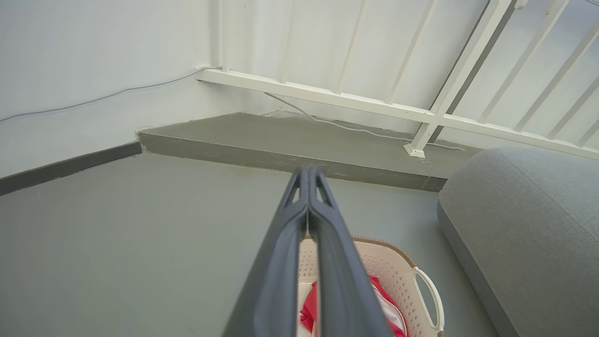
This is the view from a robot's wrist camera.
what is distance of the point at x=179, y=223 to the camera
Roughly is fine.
22 in

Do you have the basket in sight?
Yep

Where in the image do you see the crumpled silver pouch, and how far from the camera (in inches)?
Crumpled silver pouch not visible

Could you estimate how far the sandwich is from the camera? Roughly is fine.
Not in frame

